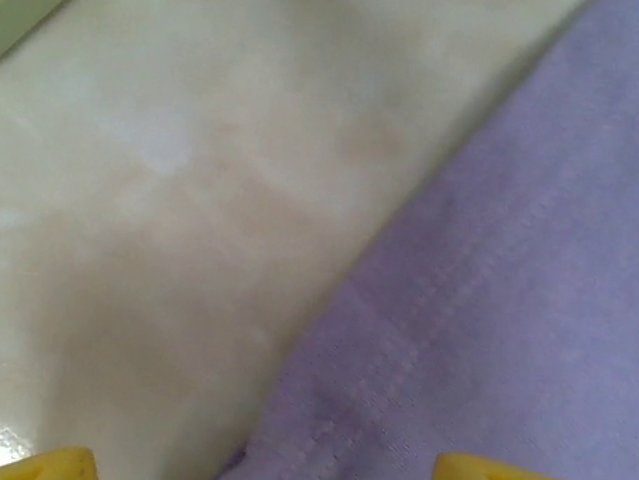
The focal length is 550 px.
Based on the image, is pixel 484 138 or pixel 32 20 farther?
pixel 484 138

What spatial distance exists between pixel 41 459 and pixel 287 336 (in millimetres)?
52

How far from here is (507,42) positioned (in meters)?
0.128

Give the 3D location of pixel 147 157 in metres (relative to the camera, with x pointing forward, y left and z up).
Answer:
(0.110, 0.035, 0.017)

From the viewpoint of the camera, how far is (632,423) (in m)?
0.128

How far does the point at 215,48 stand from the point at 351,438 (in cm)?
8.5

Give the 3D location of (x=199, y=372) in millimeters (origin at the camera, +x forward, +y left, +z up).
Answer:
(109, 24, -27)

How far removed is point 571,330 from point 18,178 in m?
0.121

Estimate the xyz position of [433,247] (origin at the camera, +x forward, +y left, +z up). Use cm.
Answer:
(12.1, -2.4, -0.2)

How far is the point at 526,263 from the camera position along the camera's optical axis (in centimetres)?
12.5

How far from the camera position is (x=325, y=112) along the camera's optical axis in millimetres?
118

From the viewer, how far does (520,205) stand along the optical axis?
0.126 meters

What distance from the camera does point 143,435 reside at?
106mm

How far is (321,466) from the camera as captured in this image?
113 millimetres

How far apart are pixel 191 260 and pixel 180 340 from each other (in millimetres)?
16

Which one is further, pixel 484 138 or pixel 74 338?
pixel 484 138

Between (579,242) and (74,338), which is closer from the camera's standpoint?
(74,338)

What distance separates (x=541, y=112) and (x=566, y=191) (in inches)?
0.71

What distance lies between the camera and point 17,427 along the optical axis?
0.101 meters

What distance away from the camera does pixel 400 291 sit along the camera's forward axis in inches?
4.67

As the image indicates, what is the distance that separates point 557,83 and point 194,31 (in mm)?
80
